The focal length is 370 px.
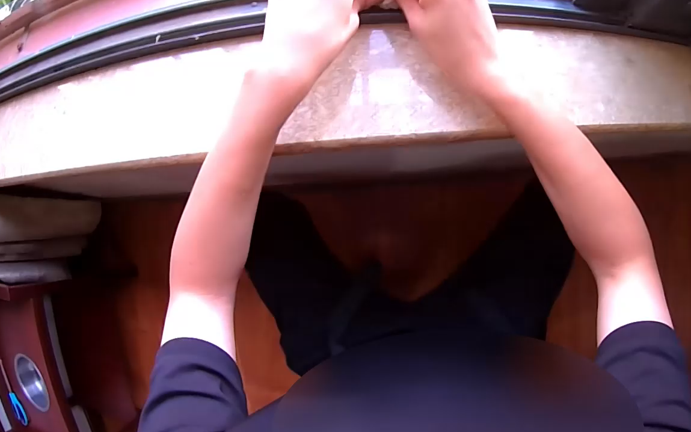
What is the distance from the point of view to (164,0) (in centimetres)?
37.3

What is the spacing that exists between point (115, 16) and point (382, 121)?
411 millimetres

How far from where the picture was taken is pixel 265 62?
10.76 inches

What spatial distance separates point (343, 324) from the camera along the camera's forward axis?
1.895 ft

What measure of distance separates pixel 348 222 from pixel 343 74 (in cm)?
66.8

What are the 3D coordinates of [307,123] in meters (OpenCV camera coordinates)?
(-0.039, -0.090, 0.355)

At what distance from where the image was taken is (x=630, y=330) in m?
0.23

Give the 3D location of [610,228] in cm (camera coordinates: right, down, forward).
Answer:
(24.3, 1.9, 27.8)

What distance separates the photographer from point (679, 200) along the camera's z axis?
2.651ft

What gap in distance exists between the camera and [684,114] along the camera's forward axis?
32.7 cm

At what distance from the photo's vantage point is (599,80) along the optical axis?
0.33 metres

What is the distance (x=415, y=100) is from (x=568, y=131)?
15.5cm

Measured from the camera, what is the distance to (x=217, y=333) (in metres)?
0.32

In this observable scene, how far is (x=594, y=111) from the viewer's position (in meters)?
0.34

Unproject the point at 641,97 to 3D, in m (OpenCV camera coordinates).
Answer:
(0.362, -0.139, 0.330)
